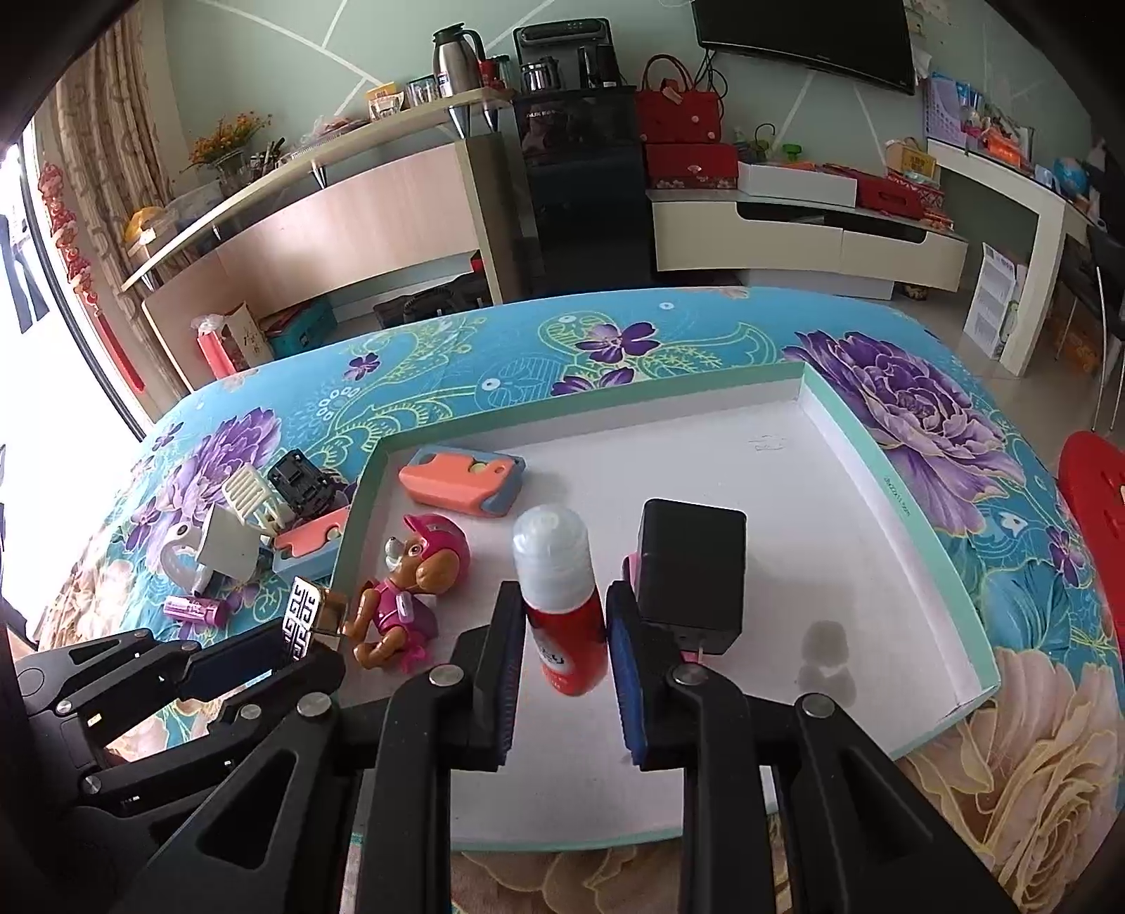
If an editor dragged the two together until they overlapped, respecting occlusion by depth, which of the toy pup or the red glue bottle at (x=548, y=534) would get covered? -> the toy pup
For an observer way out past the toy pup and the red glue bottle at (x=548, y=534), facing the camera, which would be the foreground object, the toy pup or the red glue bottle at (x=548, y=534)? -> the toy pup
